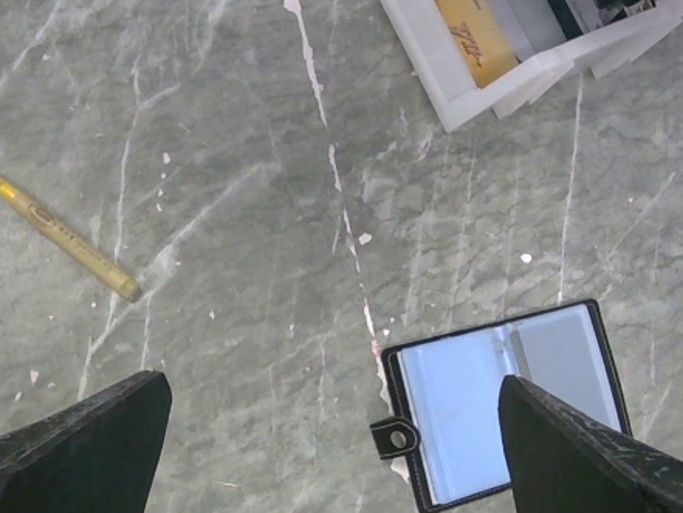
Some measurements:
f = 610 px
| fingertips to the yellow pen at (22,202) along approach axis | 17.7 cm |
| left or right the yellow pen at (22,202) | left |
